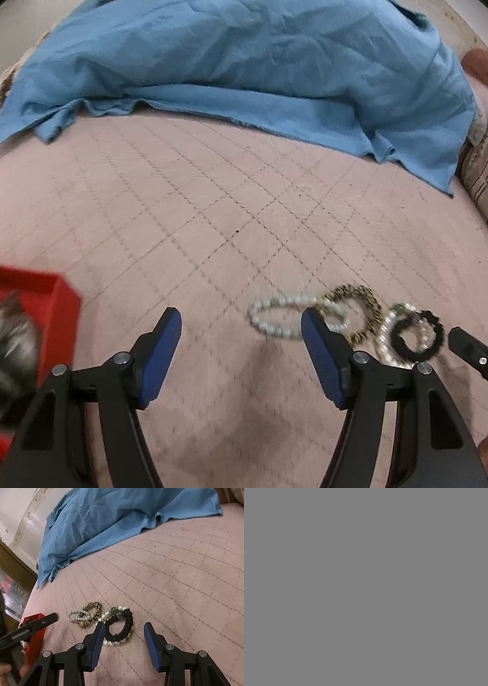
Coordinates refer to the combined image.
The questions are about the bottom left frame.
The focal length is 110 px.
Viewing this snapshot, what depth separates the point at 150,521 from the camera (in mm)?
306

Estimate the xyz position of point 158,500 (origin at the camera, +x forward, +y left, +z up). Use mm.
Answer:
(282, -116, 288)

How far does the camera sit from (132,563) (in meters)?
0.239

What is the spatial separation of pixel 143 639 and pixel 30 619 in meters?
0.399

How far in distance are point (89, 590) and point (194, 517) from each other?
35.1 centimetres

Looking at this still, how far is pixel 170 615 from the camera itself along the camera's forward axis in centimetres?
13.3

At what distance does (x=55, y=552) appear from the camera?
476mm

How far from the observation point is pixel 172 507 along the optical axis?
28.2 cm

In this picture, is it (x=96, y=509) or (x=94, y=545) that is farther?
(x=94, y=545)

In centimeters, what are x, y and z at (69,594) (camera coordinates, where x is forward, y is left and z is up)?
(31.0, 15.4, -2.1)

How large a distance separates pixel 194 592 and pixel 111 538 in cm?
33.0

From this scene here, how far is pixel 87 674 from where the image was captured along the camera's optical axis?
5.21 inches

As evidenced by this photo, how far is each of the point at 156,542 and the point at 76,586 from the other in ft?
0.802

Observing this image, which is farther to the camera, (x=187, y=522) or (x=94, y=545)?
(x=94, y=545)

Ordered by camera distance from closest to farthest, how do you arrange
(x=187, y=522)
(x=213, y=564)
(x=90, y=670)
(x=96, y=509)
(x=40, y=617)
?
(x=90, y=670) → (x=213, y=564) → (x=187, y=522) → (x=40, y=617) → (x=96, y=509)

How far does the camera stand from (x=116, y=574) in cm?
24.4

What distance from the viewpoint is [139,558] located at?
23.6cm
